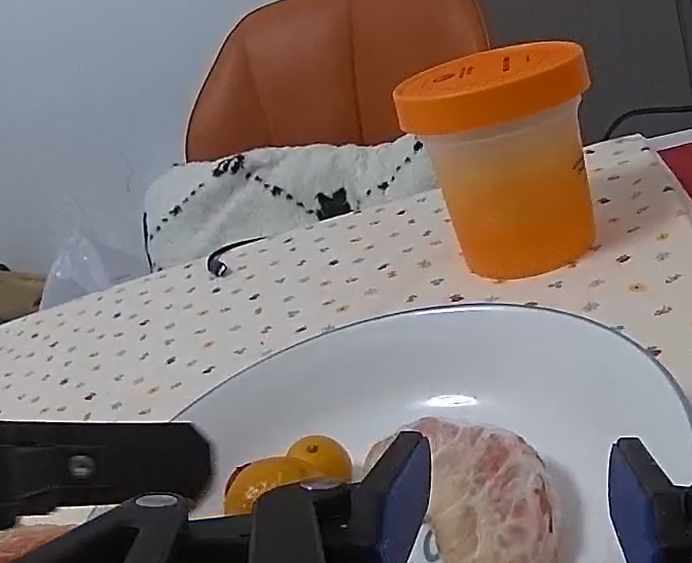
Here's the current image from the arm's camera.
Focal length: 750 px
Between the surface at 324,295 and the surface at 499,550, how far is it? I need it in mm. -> approx 265 mm
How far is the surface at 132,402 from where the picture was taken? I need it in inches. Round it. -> Around 16 in.
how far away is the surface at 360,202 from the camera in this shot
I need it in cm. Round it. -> That's 88 cm.
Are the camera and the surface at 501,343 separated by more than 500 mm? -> no
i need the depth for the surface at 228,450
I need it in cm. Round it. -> Close to 30 cm.
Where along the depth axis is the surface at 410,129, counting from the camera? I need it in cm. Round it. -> The depth is 38 cm.
